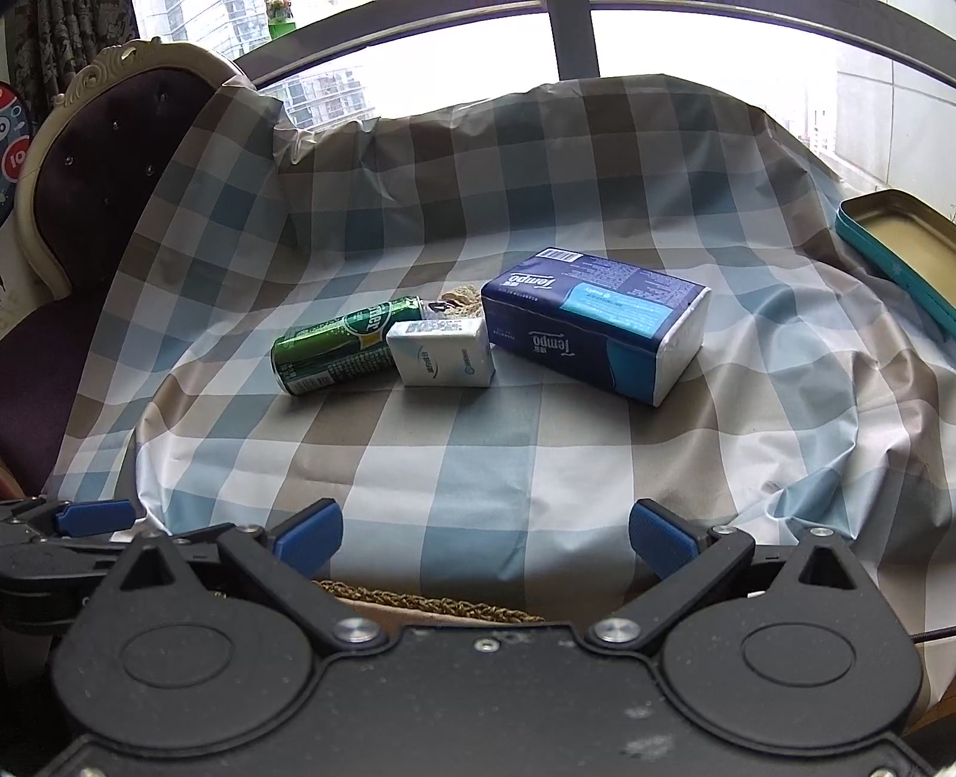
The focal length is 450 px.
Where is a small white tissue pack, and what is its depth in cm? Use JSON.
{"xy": [443, 353], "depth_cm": 32.8}
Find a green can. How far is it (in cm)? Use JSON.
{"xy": [341, 350], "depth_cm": 35.8}
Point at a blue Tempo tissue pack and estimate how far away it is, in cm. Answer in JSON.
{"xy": [598, 320], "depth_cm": 29.0}
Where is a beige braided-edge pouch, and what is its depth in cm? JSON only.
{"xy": [419, 607], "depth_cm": 21.8}
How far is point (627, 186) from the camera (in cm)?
52.7
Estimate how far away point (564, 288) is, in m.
0.32
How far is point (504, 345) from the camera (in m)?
0.37
